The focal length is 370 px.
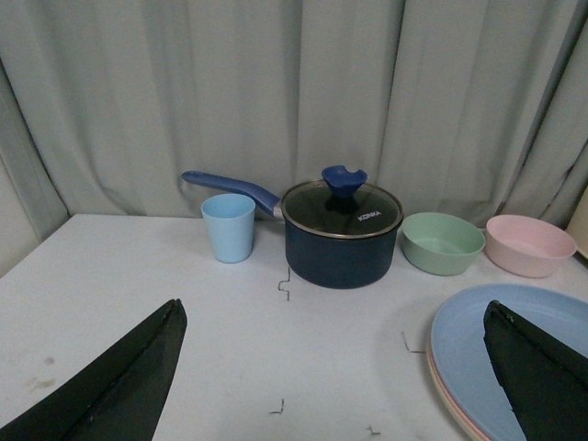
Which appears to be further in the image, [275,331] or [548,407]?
[275,331]

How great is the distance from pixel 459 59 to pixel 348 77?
0.471ft

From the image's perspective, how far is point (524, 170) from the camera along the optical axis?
1.869 feet

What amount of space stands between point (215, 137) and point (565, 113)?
1.630ft

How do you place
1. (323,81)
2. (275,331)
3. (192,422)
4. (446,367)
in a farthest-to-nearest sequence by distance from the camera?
(323,81) → (275,331) → (446,367) → (192,422)

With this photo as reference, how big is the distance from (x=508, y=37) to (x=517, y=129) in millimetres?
126

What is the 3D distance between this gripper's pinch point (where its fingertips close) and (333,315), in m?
0.37

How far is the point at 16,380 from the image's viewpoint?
1.239 ft

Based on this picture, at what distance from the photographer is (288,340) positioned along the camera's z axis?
42.5cm

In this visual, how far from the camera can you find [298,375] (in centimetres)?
38.3

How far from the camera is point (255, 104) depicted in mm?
521

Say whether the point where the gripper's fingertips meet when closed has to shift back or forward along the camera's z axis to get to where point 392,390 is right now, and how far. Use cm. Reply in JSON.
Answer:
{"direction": "forward", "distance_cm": 26.6}

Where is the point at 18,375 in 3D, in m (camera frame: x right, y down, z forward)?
(-0.290, 0.157, 0.383)

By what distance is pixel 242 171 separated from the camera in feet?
1.92

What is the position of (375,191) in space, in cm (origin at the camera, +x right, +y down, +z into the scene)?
(12.0, -5.1, 54.2)

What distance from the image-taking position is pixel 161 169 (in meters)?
0.58

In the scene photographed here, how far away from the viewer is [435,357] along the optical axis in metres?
0.36

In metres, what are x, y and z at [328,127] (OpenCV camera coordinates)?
(0.050, -0.144, 0.534)

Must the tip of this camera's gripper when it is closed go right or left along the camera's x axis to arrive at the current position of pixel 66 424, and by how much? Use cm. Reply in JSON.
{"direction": "left", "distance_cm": 4.7}

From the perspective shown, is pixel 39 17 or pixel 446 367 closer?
pixel 446 367

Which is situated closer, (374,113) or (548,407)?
(548,407)

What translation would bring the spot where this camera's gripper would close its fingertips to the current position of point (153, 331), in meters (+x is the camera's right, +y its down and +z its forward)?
(-0.041, 0.003, -0.018)

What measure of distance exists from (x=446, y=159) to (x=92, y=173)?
565 mm

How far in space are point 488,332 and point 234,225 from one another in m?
0.43

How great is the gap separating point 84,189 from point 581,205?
81.6 cm

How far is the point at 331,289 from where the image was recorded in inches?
19.85

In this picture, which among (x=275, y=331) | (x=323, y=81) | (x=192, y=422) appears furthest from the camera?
(x=323, y=81)
